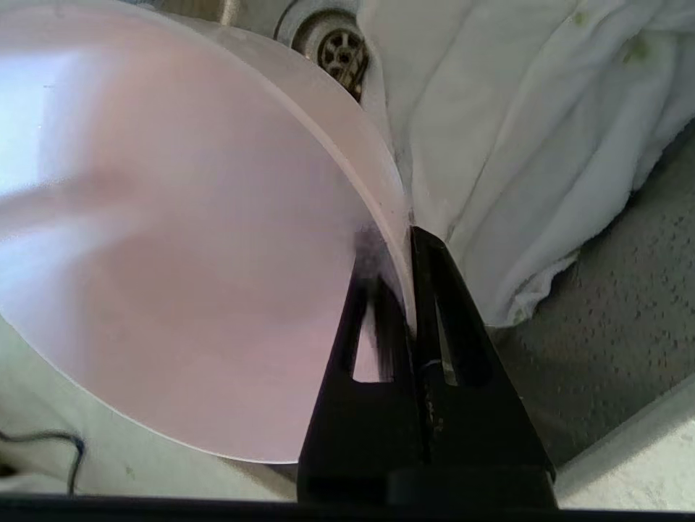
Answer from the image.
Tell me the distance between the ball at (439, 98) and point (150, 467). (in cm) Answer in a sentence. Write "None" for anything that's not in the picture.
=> None
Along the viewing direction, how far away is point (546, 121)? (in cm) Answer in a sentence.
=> The depth is 34.0 centimetres.
